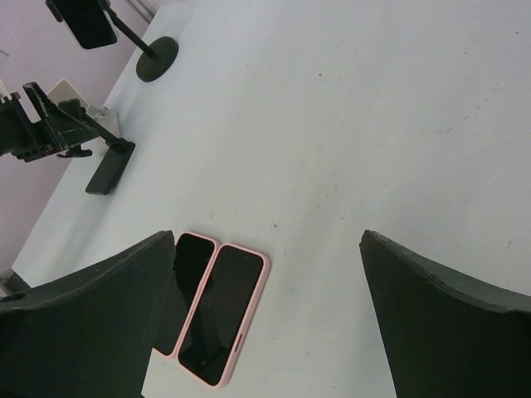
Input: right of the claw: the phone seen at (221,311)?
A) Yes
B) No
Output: B) No
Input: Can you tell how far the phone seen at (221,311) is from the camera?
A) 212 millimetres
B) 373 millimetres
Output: B) 373 millimetres
